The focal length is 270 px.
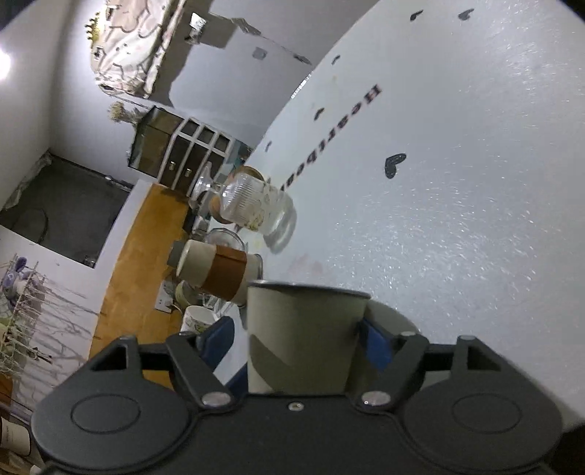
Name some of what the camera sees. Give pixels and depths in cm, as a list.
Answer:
- cup [304,336]: 11.5 cm
- mug [196,320]: 39.8 cm

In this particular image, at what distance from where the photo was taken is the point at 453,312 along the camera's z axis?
0.124 meters

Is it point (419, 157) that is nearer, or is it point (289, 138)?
point (419, 157)

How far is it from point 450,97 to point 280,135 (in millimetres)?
428

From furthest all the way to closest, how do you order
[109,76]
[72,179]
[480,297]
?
[72,179], [109,76], [480,297]

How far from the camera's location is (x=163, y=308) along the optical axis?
121.6 centimetres

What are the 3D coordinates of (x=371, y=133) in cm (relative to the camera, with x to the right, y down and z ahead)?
(7.4, -12.1, 25.0)

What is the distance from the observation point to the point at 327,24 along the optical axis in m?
0.828

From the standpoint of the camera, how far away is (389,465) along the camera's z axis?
0.037 meters

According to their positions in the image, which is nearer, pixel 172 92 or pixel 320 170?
pixel 320 170

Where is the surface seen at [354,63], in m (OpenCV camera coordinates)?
(0.090, -0.305, 0.351)

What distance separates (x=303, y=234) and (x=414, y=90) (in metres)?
0.194

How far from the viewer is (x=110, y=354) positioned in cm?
7.0

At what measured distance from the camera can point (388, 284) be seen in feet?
0.567

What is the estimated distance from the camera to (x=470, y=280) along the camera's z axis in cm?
12.2

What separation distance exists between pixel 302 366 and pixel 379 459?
3.12 inches

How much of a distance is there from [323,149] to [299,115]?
0.200m

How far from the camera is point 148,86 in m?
0.979
